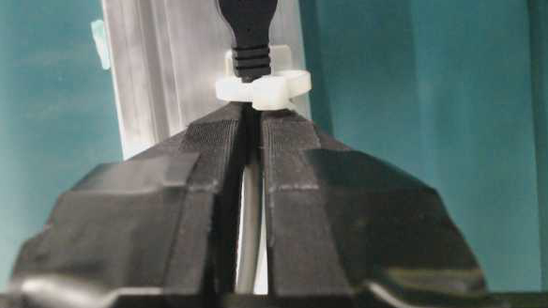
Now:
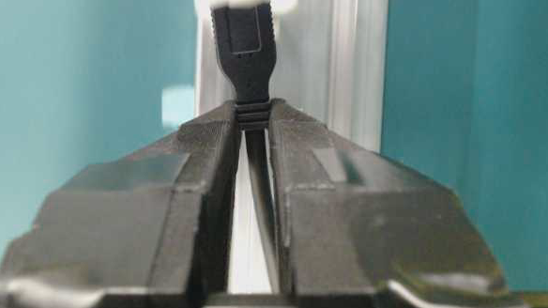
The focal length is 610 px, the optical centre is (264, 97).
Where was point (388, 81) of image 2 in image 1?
out of view
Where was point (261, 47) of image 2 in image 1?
moved
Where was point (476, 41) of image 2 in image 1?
out of view
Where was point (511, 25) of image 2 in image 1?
out of view
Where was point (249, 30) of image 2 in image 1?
moved
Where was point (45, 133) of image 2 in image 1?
out of view
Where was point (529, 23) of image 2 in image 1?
out of view
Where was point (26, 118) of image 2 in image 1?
out of view
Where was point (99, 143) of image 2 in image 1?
out of view
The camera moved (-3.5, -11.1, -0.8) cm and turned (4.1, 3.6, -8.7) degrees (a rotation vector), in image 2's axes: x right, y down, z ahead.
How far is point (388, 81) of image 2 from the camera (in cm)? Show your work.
Same point in image 1: out of view, so can't triangulate
Estimated depth ≈ 22.6 cm
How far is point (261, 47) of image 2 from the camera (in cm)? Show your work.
Same point in image 1: it moved, so can't triangulate
Estimated depth ≈ 15.5 cm
